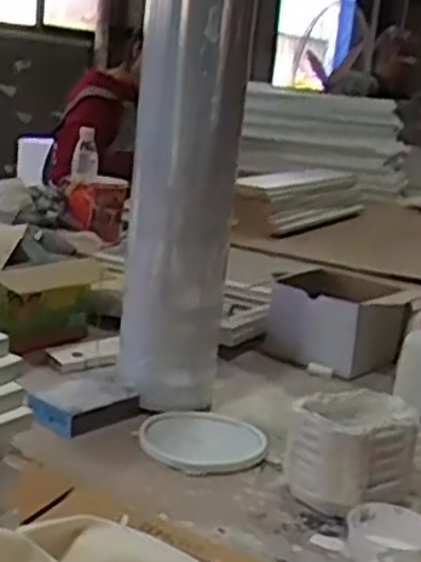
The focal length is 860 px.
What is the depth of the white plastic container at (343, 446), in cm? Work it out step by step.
Opposite edges: (283, 453), (414, 453)
Physical size ~ 11.9 cm
Apparent size = 414 - 283 = 131 px
Depth = focal length * physical size / apparent size = 860 * 11.9 / 131 = 78.1 cm
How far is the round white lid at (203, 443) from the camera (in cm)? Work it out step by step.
Opposite edges: (139, 443), (267, 443)
Physical size ~ 13.1 cm
Apparent size = 267 - 139 = 128 px
Depth = focal length * physical size / apparent size = 860 * 13.1 / 128 = 88.0 cm
